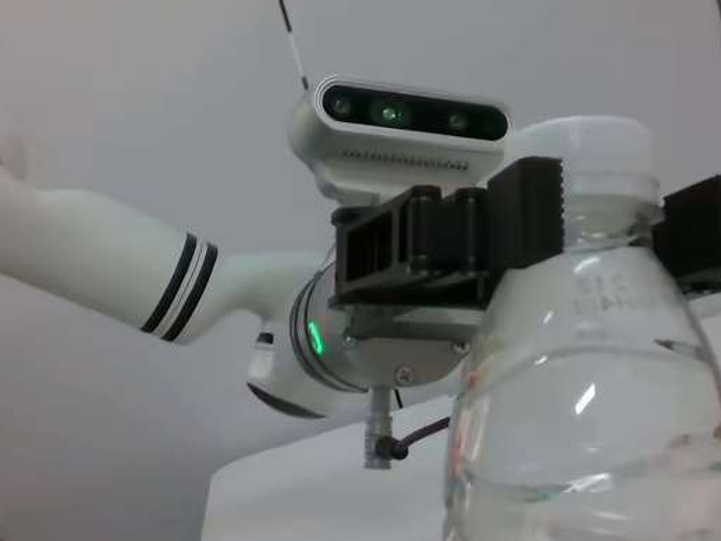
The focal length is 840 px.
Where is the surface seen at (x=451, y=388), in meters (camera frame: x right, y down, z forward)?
(0.092, 0.119, 0.853)

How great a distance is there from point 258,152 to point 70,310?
0.750ft

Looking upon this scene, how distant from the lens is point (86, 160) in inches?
30.61

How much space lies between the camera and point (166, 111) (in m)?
0.780

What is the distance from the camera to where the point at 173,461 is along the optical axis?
0.832m

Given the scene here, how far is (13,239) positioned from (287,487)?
388mm

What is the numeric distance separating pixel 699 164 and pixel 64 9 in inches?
24.64

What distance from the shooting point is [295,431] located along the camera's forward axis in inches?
33.14

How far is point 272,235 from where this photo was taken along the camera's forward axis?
812 millimetres

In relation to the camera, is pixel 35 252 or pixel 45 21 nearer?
pixel 35 252

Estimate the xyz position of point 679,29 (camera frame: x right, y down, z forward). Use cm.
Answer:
(31.4, -23.7, 82.7)

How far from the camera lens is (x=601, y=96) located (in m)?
0.829

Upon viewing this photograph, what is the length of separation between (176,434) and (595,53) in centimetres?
55.2

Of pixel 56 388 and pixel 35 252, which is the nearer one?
pixel 35 252

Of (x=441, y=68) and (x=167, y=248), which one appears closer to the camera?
(x=167, y=248)

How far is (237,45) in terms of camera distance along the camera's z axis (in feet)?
2.552

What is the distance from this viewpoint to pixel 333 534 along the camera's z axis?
24.64 inches

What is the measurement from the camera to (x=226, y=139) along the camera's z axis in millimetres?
791

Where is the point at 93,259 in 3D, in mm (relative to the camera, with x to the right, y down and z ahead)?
(-135, -6, 432)

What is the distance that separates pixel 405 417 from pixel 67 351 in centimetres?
32.5

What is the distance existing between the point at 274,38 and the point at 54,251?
1.369ft
